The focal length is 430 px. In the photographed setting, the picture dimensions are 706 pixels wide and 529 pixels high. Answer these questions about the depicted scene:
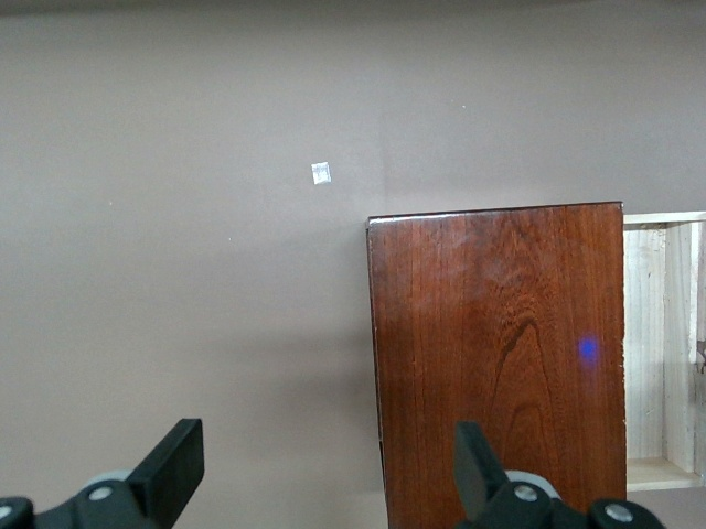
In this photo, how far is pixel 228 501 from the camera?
2.187ft

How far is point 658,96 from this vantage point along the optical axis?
2.032 ft

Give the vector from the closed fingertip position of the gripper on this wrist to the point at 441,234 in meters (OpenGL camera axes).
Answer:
(0.095, 0.097, -0.261)

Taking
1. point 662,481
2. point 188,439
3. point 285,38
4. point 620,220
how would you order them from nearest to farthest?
point 188,439, point 620,220, point 662,481, point 285,38

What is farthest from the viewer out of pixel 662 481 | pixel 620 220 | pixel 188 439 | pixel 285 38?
pixel 285 38

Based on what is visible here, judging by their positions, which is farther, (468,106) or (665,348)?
(468,106)

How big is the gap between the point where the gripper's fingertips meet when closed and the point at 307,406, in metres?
0.517

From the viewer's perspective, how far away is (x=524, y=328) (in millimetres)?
435

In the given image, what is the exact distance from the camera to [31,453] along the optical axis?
25.91 inches

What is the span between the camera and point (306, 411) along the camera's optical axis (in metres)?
0.656

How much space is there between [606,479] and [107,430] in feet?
2.242

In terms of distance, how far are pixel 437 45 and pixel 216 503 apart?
76.9 cm

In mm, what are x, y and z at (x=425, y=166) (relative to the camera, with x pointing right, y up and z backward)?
(101, 150, -626)

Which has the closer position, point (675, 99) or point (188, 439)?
point (188, 439)

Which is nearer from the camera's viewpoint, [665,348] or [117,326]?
[665,348]

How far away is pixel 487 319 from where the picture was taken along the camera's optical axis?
0.433 metres

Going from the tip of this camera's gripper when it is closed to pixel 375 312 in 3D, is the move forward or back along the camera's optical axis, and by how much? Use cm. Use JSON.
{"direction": "forward", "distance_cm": 26.8}

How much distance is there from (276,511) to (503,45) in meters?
0.785

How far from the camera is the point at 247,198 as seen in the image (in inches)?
24.76

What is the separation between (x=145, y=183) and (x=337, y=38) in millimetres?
351

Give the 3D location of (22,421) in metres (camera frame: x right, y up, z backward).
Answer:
(-0.515, -0.235, -0.654)

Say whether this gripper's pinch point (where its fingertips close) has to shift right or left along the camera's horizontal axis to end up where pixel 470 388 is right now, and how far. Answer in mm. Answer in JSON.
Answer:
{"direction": "right", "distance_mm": 128}

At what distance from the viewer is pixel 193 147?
0.622 metres

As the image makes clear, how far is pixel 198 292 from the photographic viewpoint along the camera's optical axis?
2.100 feet

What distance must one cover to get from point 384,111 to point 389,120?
0.049ft

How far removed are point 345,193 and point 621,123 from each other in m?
0.418

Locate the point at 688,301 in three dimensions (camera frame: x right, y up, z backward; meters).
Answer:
(0.389, -0.038, -0.496)
